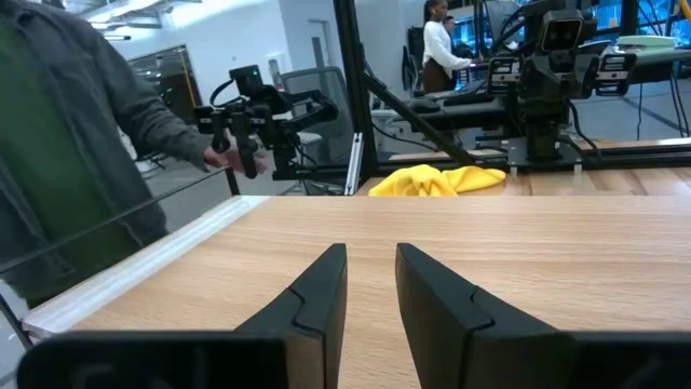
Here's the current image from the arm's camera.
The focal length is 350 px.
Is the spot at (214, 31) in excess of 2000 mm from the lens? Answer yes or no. yes
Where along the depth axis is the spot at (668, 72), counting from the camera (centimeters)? ~89.9 cm
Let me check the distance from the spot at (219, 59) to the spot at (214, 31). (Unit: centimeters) ~30.6 cm
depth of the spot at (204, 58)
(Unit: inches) ~160.0 in
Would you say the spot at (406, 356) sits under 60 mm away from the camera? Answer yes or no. no
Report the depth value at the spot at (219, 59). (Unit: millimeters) ~4064 mm
